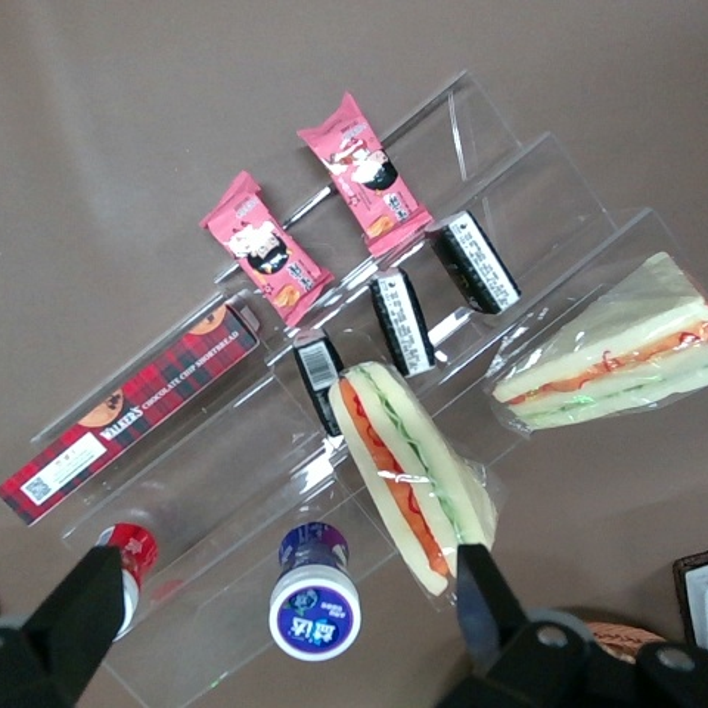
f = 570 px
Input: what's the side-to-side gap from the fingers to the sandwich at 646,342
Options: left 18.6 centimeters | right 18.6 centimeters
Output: right 18.6 centimeters
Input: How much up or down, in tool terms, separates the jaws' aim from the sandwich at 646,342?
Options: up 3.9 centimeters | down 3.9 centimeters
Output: up 3.9 centimeters
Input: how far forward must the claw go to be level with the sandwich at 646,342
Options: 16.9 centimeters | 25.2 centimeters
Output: 16.9 centimeters
